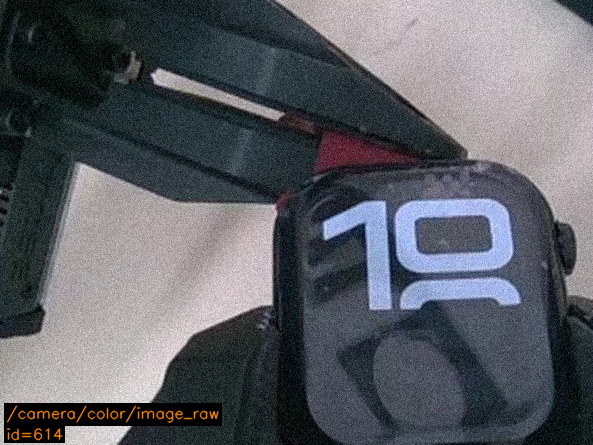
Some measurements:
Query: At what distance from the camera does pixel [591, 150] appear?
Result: About 187 millimeters.
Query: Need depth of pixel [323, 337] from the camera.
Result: About 92 millimeters.
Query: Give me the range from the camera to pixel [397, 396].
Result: About 88 millimeters.
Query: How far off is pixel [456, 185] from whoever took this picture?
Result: About 98 millimeters.
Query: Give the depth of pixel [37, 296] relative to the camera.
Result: About 153 millimeters.
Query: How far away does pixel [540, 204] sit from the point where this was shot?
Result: About 97 millimeters.
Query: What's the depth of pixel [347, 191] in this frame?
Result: About 99 millimeters.
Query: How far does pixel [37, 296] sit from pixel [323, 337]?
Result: About 80 millimeters.
